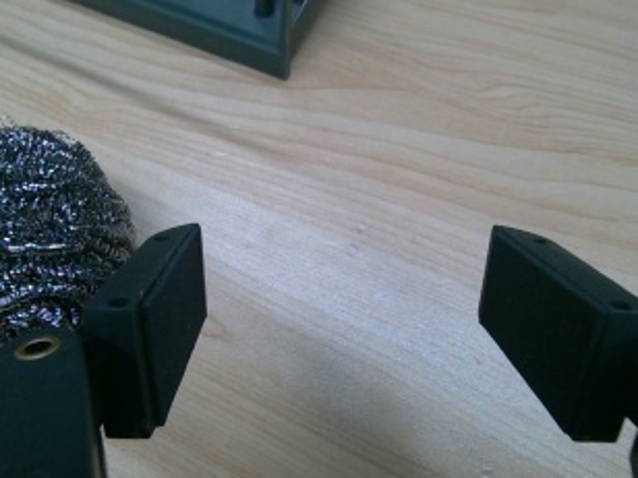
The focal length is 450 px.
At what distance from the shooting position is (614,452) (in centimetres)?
13.2

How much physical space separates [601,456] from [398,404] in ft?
0.19

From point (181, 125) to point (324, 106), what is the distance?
61 millimetres

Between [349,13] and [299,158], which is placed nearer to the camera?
[299,158]

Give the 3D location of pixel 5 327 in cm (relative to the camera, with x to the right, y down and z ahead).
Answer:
(-7.7, 2.2, 10.7)

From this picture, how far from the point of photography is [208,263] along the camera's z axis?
0.507ft

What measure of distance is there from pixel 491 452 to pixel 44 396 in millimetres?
120

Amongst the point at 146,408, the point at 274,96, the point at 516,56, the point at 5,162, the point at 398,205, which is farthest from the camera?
the point at 516,56

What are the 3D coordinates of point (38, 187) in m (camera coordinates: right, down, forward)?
(-0.070, -0.013, 0.109)

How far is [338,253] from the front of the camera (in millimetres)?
159

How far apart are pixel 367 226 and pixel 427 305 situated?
3.6cm

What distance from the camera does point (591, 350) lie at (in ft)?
0.23

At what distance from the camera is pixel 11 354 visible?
0.06 m

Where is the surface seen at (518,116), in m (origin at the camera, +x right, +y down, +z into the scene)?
(0.087, -0.054, 0.199)

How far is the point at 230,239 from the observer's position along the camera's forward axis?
16.0 centimetres

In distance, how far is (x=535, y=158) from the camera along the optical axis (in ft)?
0.61

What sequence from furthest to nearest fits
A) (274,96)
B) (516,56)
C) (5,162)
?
1. (516,56)
2. (274,96)
3. (5,162)

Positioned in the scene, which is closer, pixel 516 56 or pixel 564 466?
pixel 564 466

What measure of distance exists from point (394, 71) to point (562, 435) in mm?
160

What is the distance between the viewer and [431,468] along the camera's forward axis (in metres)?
0.13

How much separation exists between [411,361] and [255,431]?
0.169ft

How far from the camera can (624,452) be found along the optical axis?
13.1 cm

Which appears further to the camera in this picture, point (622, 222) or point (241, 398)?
point (622, 222)
